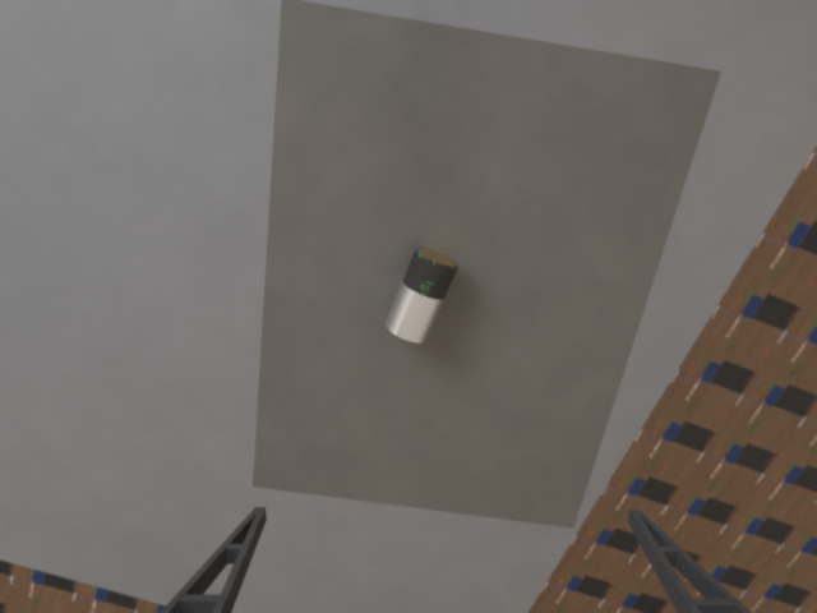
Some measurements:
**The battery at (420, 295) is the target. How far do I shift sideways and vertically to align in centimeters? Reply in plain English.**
The planar move that aligns the end effector with the battery at (420, 295) is 0.5cm left and 0.4cm up.

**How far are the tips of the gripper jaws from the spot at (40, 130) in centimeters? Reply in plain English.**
The gap from the gripper tips to the spot at (40, 130) is around 38.1cm.

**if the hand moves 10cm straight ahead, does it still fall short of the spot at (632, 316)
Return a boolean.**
True

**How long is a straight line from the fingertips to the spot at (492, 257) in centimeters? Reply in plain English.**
Measured at the fingertips, my distance to the spot at (492, 257) is 25.7cm.

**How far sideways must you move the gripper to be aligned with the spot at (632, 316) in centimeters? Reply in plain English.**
Laterally, the spot at (632, 316) lies away from the gripper tips by 15.8cm right.

